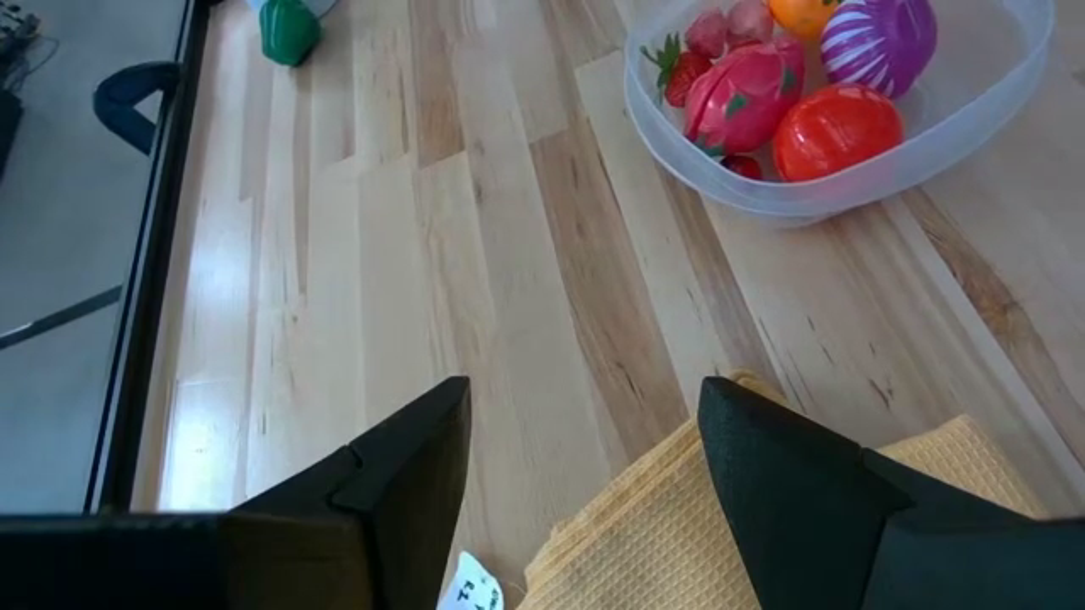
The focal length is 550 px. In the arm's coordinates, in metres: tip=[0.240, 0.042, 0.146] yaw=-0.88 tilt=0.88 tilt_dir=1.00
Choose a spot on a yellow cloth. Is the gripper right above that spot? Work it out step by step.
Yellow cloth: pixel (641, 553)
Going straight down, the gripper lands at: (686, 494)
Error right in the image: about -0.020 m
Error up in the image: about -0.020 m
Image right, in the arm's axes = (cos(yaw), sin(yaw)) = (cos(-0.88), sin(-0.88)) = (0.637, -0.771)
Image up, in the arm's axes = (-sin(yaw), cos(yaw)) = (0.771, 0.637)
Move = error right * image right + error up * image up = -0.020 * (0.637, -0.771) + (-0.020) * (0.771, 0.637) = (-0.028, 0.003) m
Target = tip + move = (0.240, 0.042) + (-0.028, 0.003) = (0.212, 0.045) m
Distance to move = sqrt((-0.028)^2 + 0.003^2) = 0.028 m
Lined up (within 0.02 m)? 0.028 >= 0.02, so no
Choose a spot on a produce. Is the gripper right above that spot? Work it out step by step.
Produce: pixel (841, 126)
Going straight down, the gripper lands at: (686, 494)
Error right in the image: about 0.091 m
Error up in the image: about 0.161 m
Image right, in the arm's axes = (cos(yaw), sin(yaw)) = (cos(-0.88), sin(-0.88)) = (0.637, -0.771)
Image up, in the arm's axes = (-sin(yaw), cos(yaw)) = (0.771, 0.637)
Move = error right * image right + error up * image up = 0.091 * (0.637, -0.771) + 0.161 * (0.771, 0.637) = (0.182, 0.032) m
Target = tip + move = (0.240, 0.042) + (0.182, 0.032) = (0.422, 0.074) m
Distance to move = sqrt(0.182^2 + 0.032^2) = 0.185 m
Lined up (within 0.02 m)? 0.185 >= 0.02, so no
